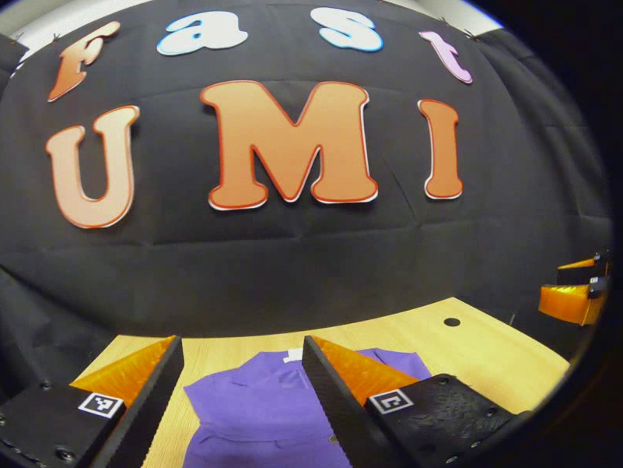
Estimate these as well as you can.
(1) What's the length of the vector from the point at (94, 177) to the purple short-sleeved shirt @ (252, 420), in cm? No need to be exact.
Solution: 71 cm
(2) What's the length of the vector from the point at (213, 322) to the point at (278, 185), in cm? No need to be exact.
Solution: 43 cm
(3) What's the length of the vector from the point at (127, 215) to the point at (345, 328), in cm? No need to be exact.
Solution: 70 cm
